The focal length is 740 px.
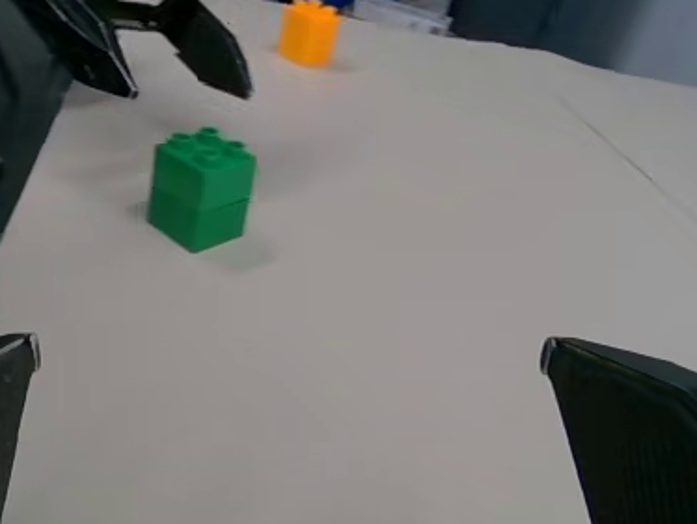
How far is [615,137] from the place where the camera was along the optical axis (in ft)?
2.004

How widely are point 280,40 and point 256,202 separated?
0.263 m

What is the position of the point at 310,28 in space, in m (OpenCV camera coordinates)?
(-0.029, -0.170, 0.546)

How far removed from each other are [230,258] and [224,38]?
0.394 ft

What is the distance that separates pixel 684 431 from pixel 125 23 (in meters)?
0.364

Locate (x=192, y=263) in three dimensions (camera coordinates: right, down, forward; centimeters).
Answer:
(-6.5, 0.1, 30.3)

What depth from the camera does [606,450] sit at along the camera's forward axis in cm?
9.0

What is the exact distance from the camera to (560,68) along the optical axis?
0.769 metres

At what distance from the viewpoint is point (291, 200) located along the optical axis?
36.7 centimetres

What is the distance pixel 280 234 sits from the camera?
0.342 m

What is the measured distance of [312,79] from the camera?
0.547 m

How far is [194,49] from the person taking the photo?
1.219ft

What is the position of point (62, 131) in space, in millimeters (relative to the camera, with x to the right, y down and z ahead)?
(-141, -65, 350)

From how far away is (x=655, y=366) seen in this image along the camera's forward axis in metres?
0.087

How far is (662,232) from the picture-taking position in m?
0.464
